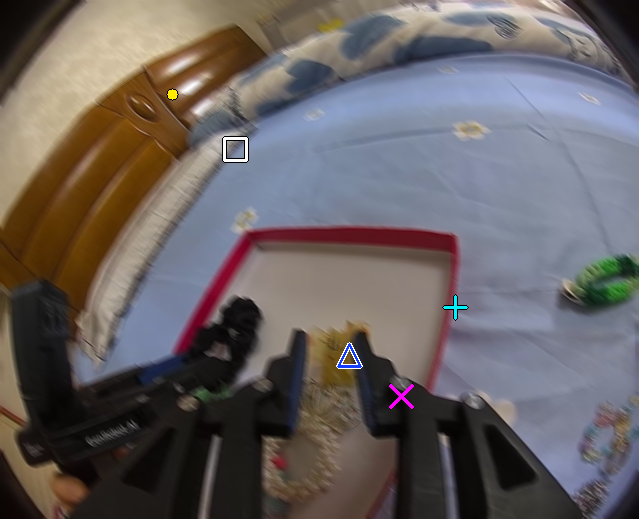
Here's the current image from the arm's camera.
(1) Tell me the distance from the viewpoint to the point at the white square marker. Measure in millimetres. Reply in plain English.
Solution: The estimated depth of the point at the white square marker from the camera is 579 mm.
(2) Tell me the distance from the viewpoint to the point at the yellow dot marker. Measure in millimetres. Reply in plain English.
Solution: From where the picture was taken, the point at the yellow dot marker is about 698 mm away.
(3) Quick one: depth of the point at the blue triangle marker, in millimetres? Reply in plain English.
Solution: The distance between the lens and the point at the blue triangle marker is 137 mm.
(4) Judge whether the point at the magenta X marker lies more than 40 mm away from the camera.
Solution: yep
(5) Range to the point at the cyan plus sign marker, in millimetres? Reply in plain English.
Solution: In this image, the depth of the point at the cyan plus sign marker is roughly 141 mm.
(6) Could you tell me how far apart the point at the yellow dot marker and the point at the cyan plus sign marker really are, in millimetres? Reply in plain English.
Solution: Going straight from the point at the yellow dot marker to the point at the cyan plus sign marker covers 1235 mm.
